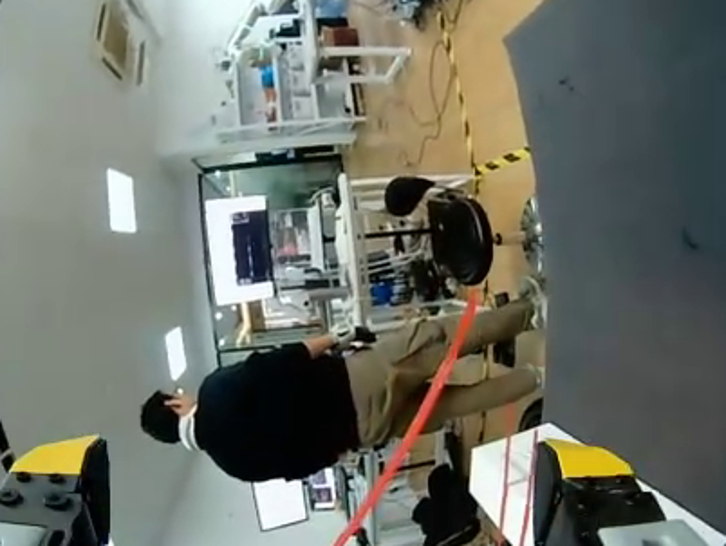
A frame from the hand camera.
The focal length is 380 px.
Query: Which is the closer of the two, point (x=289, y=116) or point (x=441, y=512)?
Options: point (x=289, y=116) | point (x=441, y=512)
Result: point (x=441, y=512)
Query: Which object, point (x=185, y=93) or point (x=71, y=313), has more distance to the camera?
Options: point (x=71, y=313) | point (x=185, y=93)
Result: point (x=185, y=93)
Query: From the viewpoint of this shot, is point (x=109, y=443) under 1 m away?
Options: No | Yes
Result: No
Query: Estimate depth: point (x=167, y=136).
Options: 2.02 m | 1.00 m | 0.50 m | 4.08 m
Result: 4.08 m
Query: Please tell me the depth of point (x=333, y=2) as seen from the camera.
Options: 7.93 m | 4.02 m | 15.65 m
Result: 4.02 m
